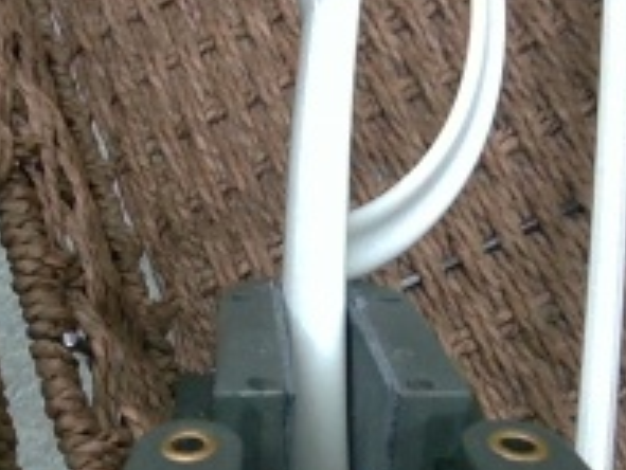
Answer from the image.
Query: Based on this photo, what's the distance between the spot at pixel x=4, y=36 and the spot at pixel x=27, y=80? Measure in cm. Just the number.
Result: 1.5
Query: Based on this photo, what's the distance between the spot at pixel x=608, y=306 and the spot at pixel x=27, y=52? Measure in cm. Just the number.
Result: 17.2
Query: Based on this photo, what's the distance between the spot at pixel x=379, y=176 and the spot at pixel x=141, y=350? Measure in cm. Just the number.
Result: 8.7
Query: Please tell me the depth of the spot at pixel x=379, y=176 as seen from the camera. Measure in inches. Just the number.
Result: 8.3
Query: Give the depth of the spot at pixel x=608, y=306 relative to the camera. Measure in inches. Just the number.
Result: 7.1
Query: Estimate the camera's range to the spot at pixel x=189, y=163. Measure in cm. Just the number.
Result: 21.6
